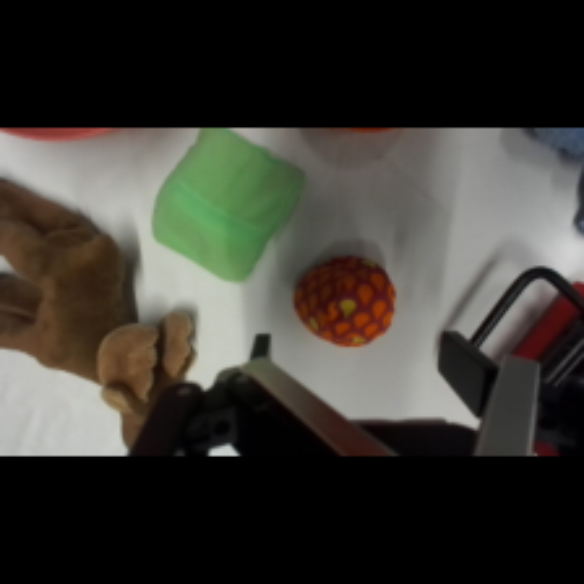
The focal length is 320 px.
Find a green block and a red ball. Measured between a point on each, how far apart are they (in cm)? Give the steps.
Green block: at (228, 202), depth: about 20.4 cm
Red ball: at (345, 301), depth: about 21.2 cm
Difference in the image plane: about 10.1 cm
Depth difference = 21.2 - 20.4 = 0.8 cm
Total distance = sqrt(difference in the image plane^2 + depth difference^2) = sqrt(10.1^2 + 0.8^2) = 10.1 cm
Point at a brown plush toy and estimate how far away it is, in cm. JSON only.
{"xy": [79, 306], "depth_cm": 22.2}
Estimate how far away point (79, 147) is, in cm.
23.5
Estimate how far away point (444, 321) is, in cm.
27.3
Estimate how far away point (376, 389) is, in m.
0.295
